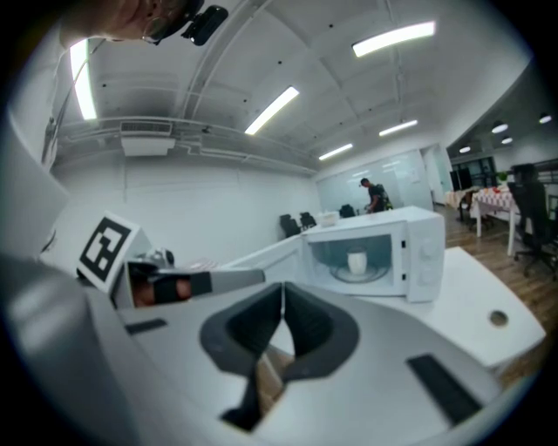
From the camera's point of view, how much farther is the spot at pixel column 370, row 130 than the cup near column 356, row 260?
Answer: 3.33 m
how far away is the spot at pixel column 180, row 199 from the camera in this shot
Answer: 2.35 m
Estimate depth: the spot at pixel column 215, row 200.
Answer: 2.88 m
Could you estimate how far the spot at pixel column 360, row 199 is from the camera?
Answer: 4.53 m
Could you estimate how far the spot at pixel column 356, row 114 is from the camera?
Answer: 3.15 m
please estimate depth for the spot at pixel column 186, row 154
Answer: 2.51 m
Give me the depth of the spot at pixel column 221, row 153.
Answer: 2.72 m
